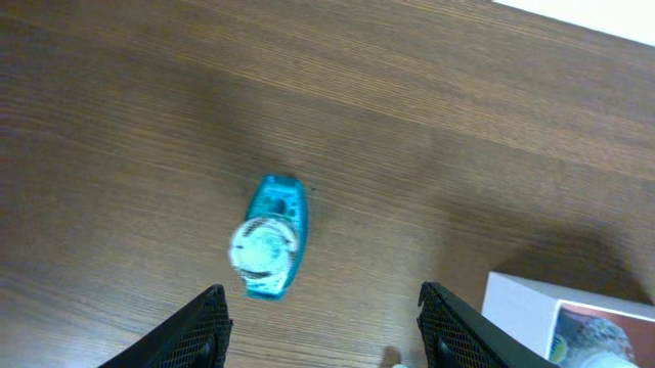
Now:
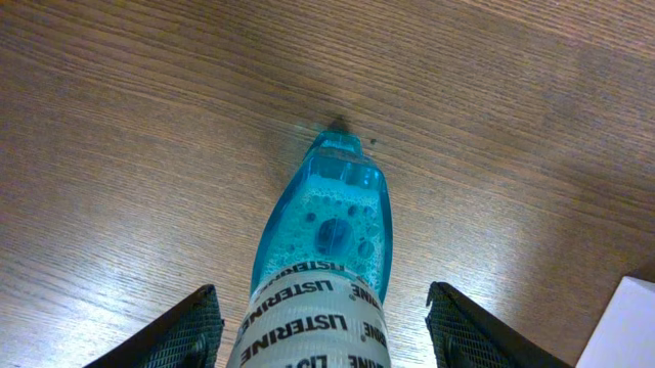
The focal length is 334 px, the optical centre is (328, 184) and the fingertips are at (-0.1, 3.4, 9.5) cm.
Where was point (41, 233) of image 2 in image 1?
[76, 268]
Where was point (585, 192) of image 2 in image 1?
[453, 215]
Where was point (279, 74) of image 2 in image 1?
[252, 150]
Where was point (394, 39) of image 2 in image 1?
[322, 128]
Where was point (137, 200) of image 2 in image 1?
[152, 238]
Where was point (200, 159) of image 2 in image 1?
[199, 207]
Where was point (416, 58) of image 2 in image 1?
[335, 138]
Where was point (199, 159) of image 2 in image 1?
[199, 207]
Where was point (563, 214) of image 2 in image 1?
[442, 231]
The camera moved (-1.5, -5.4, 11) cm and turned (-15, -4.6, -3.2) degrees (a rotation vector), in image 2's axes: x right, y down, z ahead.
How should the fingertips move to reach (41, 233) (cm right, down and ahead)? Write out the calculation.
Match in image 1: (76, 268)
Lens distortion: small
Corrected for the turn = (76, 268) rotated by (15, 4.6, 3.2) degrees = (120, 165)
Parallax in x = 120 − 41 = 79 px
Pixels from centre = 120 − 328 = -208 px
Depth = (focal length × move right − pixels from centre × move ahead) ÷ parallax = (334 × (-1.5) − (-208) × 11) ÷ 79 = (-501 − (-2288)) ÷ 79 = 1787 ÷ 79 = 22.6 cm
Right of the camera ≈ -19.7 cm
Down from the camera ≈ 3.4 cm
Offset = (right, down, depth) − fingertips = (-19.7, 3.4, 22.6) − (-0.1, 3.4, 9.5) = (-19.6, 0.0, 13.1) cm
Between the fingers? no
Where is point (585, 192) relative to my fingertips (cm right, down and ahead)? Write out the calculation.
Match in image 1: (453, 215)
Lens distortion: small
Corrected for the turn = (453, 215) rotated by (15, 4.6, 3.2) degrees = (486, 135)
Parallax in x = 486 − 585 = -99 px
Pixels from centre = 486 − 328 = 158 px
Depth = (focal length × move right − pixels from centre × move ahead) ÷ parallax = (334 × (-1.5) − 158 × 11) ÷ (-99) = (-501 − 1738) ÷ (-99) = -2239 ÷ (-99) = 22.6 cm
Right of the camera ≈ 17.7 cm
Down from the camera ≈ 0.6 cm
Offset = (right, down, depth) − fingertips = (17.7, 0.6, 22.6) − (-0.1, 3.4, 9.5) = (17.8, -2.8, 13.1) cm
Between the fingers? no
